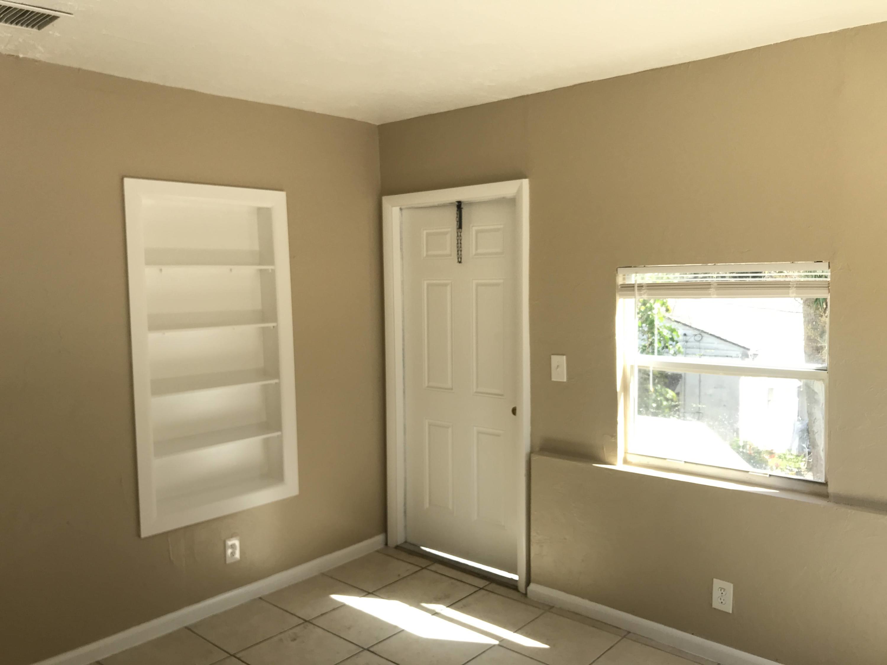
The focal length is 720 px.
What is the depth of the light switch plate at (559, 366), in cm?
346.6
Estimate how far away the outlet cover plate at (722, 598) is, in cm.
296.1
